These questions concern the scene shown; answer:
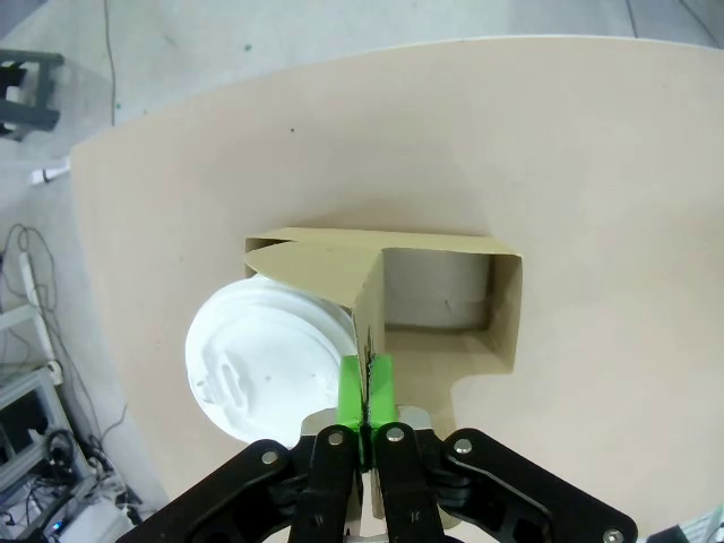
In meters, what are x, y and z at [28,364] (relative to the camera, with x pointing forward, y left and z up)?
(1.515, 1.644, -0.431)

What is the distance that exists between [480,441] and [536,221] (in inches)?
10.20

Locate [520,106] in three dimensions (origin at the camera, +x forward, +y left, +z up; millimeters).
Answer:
(305, -133, 142)

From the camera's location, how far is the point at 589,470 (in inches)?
14.45

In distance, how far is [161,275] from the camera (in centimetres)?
36.9

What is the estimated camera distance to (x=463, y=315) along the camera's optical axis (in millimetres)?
347

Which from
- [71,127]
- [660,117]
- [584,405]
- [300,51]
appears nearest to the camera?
[660,117]

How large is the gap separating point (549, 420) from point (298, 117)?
1.203 ft

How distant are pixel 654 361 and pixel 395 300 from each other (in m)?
0.276

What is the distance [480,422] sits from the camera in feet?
1.203

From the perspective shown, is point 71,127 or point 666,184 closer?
point 666,184

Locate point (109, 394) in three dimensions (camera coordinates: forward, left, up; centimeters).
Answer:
(150.0, 109.8, -50.8)

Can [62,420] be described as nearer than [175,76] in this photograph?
No

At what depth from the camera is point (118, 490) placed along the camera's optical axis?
1540mm

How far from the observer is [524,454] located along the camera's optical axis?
369 mm

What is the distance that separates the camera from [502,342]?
0.324 m

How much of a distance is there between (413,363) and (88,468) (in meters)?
1.891

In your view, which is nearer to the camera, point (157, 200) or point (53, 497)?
point (157, 200)

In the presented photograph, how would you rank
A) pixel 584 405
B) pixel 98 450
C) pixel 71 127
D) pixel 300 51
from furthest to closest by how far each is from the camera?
pixel 98 450 > pixel 71 127 > pixel 300 51 > pixel 584 405

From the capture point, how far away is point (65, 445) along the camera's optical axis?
1360 mm

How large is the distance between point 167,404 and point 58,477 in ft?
5.239

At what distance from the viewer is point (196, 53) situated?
1.182m

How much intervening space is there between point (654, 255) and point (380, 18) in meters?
1.122
